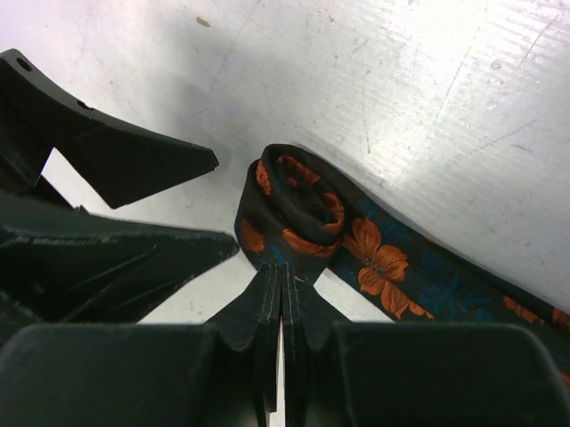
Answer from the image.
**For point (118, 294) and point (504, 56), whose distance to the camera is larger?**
Point (118, 294).

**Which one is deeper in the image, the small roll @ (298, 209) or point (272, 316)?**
The small roll @ (298, 209).

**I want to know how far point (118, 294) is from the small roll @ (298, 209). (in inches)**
3.4 in.

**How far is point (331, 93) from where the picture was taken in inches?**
6.9 in.

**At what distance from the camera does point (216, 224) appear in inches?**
10.4 in.

